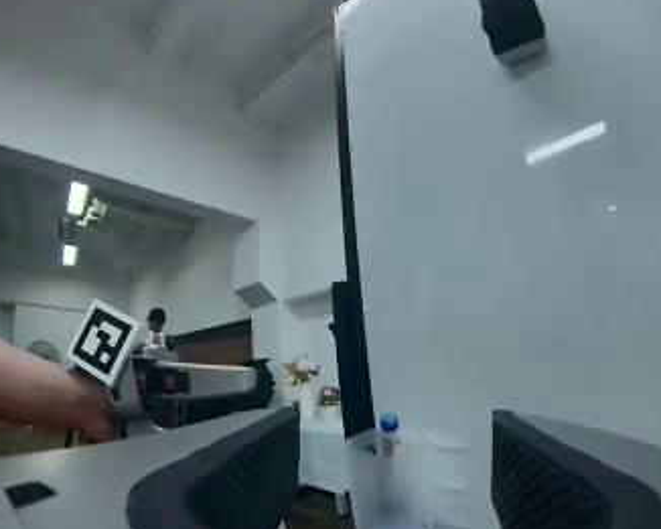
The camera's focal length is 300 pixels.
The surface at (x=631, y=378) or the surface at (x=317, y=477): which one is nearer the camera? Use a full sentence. In the comparison between the surface at (x=631, y=378) and the surface at (x=317, y=477), the closer to the camera is the surface at (x=631, y=378).
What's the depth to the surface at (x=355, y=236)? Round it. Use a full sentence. Along the camera's viewing axis, the surface at (x=355, y=236) is 0.37 metres out.
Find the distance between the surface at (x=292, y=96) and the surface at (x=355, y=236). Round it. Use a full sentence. Between the surface at (x=292, y=96) and the surface at (x=355, y=236), the distance is 2.57 metres.
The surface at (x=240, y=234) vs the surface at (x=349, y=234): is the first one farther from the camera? Yes
